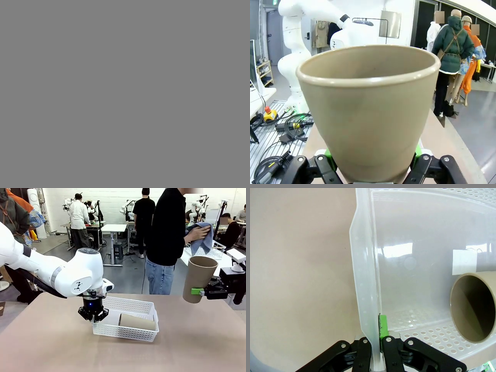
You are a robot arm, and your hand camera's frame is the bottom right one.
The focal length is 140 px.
* **direct distance the tan cup seen at <476, 307>–the surface at <396, 263> (inches):** 6.1
* **distance the surface at <270, 320> to the surface at <275, 304> (inches):** 2.2
* **sensor-to-surface at <275, 304> distance (inches):** 8.6
* **the tan cup seen at <476, 307> camera depth (inches):** 7.2
* **point-to-point distance the surface at <287, 195>–the surface at <448, 358> (inches):** 11.2
* **the surface at <306, 230> / the surface at <334, 341> distance (inches):** 7.6
* **the surface at <306, 230> camera distance (inches):** 7.1
